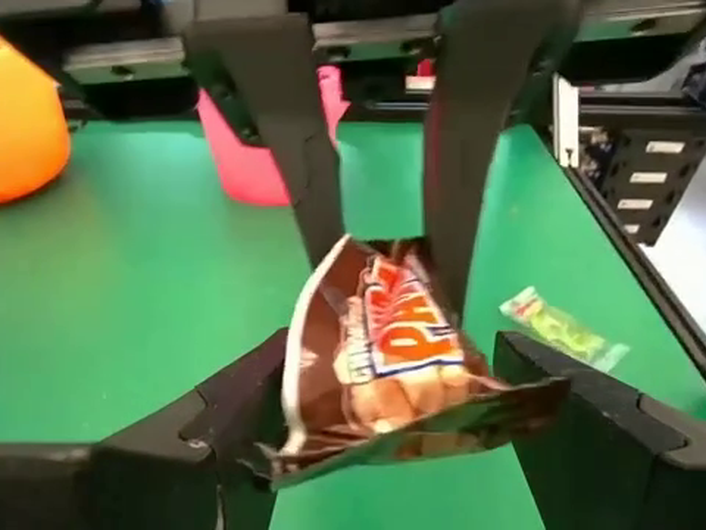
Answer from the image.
Operator: Does the spot at pixel [418, 340] appear deeper in the image than the spot at pixel [161, 420]? Yes or no?
Robot: Yes
Operator: Does the spot at pixel [358, 171] appear deeper in the image than the spot at pixel [33, 424]? Yes or no?
Robot: Yes
Operator: Does the spot at pixel [264, 442] appear deeper in the image than the spot at pixel [584, 277]? Yes or no?
Robot: No
Operator: Checking: how far is the spot at pixel [84, 189] from my camera right now?
Robot: 47.0 centimeters
